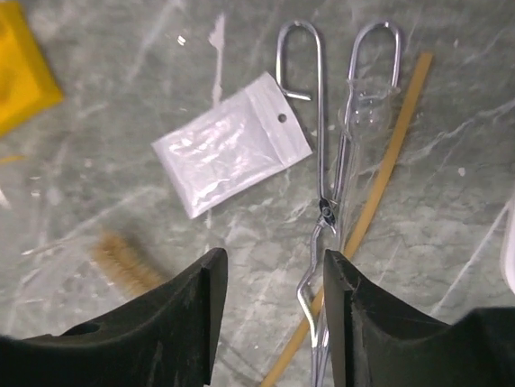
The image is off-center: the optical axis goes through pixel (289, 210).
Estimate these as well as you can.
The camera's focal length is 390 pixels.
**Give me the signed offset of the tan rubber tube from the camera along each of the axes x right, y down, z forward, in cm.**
(6.1, -2.5, 24.3)

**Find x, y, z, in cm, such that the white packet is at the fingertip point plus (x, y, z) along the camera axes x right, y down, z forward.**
(-2.6, -6.3, 11.1)

